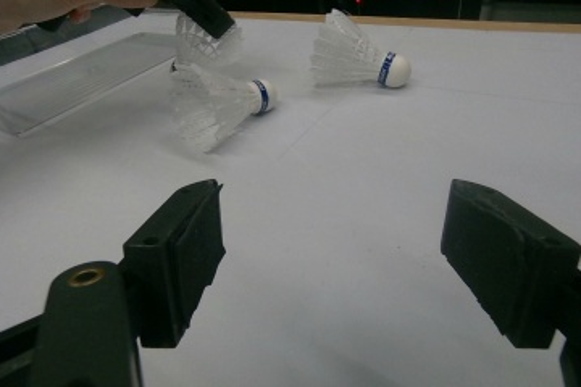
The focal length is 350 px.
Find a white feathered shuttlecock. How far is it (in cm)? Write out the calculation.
Position in the image: (215, 99)
Edge pixels: (209, 150), (226, 76)
Apparent size = √((226 - 209)² + (150 - 76)²) = 76 px
Real size ≈ 5.9 cm
Distance = focal length · real size / apparent size = 350 · 5.9 / 76 = 27.2 cm
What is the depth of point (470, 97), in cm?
27.4
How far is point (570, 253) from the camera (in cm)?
6.7
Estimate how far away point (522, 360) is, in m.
0.126
